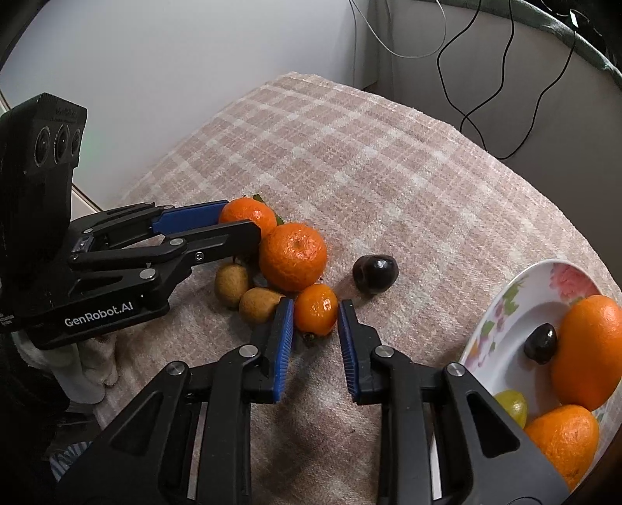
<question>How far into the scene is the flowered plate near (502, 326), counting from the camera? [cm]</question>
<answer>9.2 cm</answer>
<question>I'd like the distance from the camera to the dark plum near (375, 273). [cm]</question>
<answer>12.2 cm</answer>
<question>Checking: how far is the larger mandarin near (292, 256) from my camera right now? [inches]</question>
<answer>4.9 in</answer>
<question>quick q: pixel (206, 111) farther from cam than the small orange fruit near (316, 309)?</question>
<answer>Yes</answer>
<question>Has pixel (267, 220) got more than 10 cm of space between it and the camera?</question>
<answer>Yes</answer>
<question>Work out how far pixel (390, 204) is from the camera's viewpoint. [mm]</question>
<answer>164 mm</answer>
